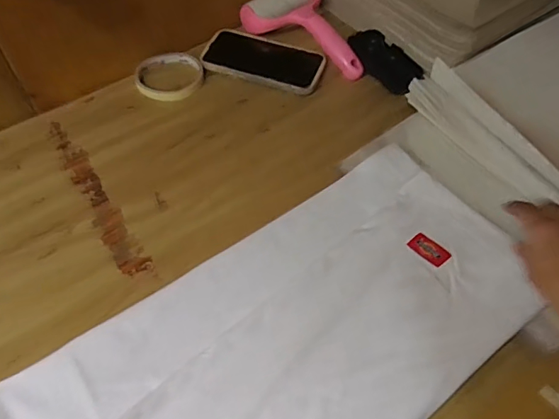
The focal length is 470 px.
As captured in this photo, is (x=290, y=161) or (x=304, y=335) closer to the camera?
(x=304, y=335)

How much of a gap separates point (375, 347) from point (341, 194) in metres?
0.174

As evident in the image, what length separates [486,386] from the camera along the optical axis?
413 millimetres

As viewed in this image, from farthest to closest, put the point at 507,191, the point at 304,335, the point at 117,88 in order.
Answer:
the point at 117,88, the point at 507,191, the point at 304,335

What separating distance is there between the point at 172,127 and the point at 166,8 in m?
0.182

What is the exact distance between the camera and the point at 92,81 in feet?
2.005

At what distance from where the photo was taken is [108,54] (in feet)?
1.971

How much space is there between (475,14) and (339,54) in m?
0.171

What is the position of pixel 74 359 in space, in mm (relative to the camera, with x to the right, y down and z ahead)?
(-178, 131, 412)

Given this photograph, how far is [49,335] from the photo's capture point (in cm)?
44.3

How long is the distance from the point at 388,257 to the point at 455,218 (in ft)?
0.271

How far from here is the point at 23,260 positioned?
474mm

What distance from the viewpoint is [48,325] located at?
44.6 cm

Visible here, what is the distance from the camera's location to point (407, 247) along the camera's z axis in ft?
1.580

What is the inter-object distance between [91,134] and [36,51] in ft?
0.358

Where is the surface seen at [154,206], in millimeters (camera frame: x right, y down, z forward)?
(-136, -3, 516)

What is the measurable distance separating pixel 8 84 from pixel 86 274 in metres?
0.256

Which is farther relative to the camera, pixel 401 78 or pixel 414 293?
pixel 401 78

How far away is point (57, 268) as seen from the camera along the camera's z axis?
0.471 meters

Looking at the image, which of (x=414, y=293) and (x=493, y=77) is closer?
(x=414, y=293)

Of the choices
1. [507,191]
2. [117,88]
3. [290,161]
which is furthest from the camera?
[117,88]

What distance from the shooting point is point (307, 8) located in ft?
2.136

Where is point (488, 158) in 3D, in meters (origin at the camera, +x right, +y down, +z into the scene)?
(0.229, -0.056, 0.519)
